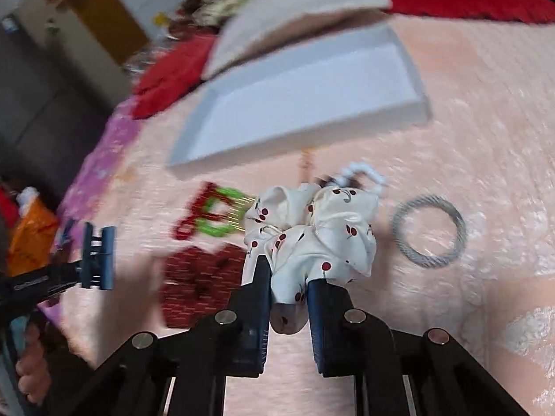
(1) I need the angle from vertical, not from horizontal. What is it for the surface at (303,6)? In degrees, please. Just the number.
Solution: 57
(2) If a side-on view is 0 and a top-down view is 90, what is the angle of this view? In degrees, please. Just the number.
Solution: 46
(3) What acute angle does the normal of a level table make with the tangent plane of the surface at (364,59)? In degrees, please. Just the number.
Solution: 89
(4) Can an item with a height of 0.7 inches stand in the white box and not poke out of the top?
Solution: yep
